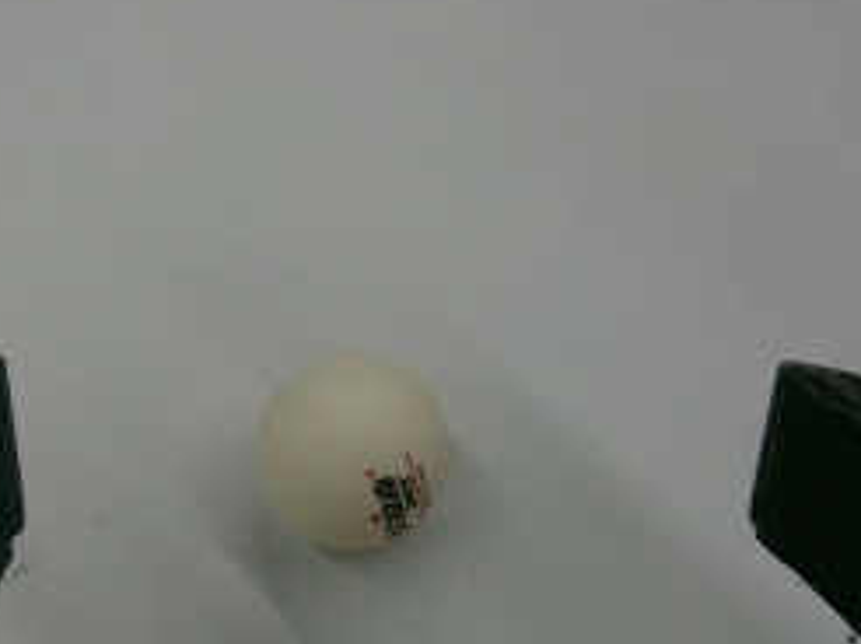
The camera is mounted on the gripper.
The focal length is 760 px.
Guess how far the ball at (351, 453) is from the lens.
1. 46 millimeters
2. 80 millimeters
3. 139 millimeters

3

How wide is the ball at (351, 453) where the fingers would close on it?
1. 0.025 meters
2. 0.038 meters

2

